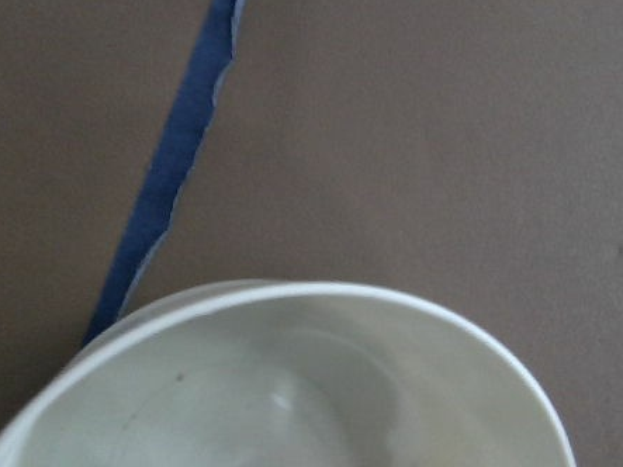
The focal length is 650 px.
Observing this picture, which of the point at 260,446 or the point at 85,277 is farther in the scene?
the point at 260,446

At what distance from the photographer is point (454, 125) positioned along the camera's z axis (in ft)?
0.566

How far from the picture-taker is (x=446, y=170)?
17.3 cm

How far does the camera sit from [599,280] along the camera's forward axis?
183mm

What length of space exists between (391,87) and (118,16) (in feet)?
0.230

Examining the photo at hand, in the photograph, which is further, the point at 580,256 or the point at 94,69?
the point at 580,256

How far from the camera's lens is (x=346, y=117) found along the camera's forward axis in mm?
167

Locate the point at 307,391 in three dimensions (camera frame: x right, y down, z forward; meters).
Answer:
(-0.001, 0.043, 0.180)

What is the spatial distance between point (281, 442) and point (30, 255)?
0.083 m

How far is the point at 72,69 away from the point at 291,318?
0.084 metres

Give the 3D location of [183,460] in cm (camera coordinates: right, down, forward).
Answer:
(-3.4, 6.1, 17.4)

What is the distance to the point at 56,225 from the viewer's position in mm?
155

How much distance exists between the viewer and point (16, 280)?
154mm

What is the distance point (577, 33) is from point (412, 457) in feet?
0.402

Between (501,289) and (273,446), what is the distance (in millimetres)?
74

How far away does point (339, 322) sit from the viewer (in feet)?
0.578

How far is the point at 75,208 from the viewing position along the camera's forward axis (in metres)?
0.156

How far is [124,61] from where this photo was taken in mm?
156

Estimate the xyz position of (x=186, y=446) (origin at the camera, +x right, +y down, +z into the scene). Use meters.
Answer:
(-0.033, 0.057, 0.174)

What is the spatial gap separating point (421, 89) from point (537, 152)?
0.118 feet

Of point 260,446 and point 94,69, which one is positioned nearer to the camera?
point 94,69
